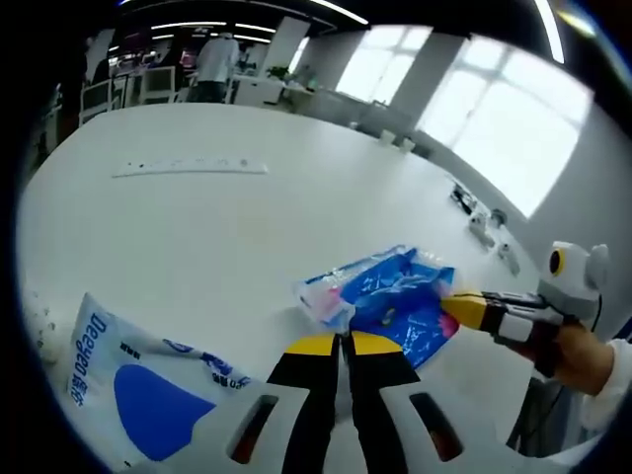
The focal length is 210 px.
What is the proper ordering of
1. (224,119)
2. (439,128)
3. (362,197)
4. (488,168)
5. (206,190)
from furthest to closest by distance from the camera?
1. (439,128)
2. (488,168)
3. (224,119)
4. (362,197)
5. (206,190)

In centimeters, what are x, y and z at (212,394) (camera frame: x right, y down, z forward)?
(-8.5, 10.5, 9.7)

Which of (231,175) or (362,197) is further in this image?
(362,197)

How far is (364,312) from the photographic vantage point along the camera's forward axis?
0.13m

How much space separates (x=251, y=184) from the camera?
0.970ft

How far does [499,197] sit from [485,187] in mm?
191

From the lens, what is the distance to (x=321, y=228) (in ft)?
0.94

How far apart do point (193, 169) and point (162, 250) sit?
17.4cm

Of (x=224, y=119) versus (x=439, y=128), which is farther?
(x=439, y=128)

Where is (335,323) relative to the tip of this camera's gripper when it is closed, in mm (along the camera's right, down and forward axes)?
(2, 2, 5)

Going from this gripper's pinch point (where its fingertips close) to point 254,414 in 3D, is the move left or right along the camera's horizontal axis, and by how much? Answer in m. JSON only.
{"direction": "left", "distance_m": 0.023}

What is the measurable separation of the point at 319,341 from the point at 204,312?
110 millimetres

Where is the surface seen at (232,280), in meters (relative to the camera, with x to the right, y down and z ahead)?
(-0.097, 0.035, 0.177)

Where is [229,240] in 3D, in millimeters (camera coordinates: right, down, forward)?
(-116, -3, 208)

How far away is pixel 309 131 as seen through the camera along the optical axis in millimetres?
640

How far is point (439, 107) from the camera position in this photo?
1.95 m

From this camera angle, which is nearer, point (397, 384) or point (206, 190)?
point (397, 384)

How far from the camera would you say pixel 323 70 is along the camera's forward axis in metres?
3.66

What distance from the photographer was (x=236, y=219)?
0.23 meters

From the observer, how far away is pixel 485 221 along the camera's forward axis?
60.3cm

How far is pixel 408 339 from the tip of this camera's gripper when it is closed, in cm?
6.3

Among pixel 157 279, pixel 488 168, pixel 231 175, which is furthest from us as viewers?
pixel 488 168

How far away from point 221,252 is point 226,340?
0.305ft

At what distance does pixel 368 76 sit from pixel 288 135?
11.559 ft

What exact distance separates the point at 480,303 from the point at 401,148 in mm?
1187

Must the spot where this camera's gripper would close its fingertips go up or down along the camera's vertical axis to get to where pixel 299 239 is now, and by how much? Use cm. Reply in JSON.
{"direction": "up", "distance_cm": 5.5}

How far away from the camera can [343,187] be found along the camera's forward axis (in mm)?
409
